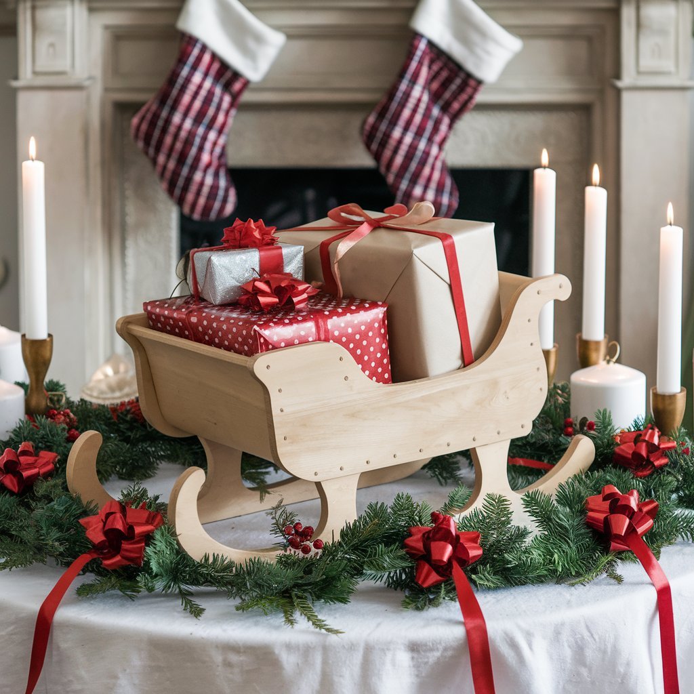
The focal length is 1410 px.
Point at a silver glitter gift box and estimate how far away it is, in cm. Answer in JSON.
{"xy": [236, 270], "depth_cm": 140.4}
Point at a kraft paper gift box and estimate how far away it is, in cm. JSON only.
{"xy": [417, 287], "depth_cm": 138.1}
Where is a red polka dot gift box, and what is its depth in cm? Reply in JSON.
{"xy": [282, 327], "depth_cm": 132.6}
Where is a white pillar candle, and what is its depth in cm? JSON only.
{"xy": [34, 246], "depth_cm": 162.0}
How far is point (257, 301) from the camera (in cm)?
136.4
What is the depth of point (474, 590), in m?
1.272
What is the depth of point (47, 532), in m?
1.314
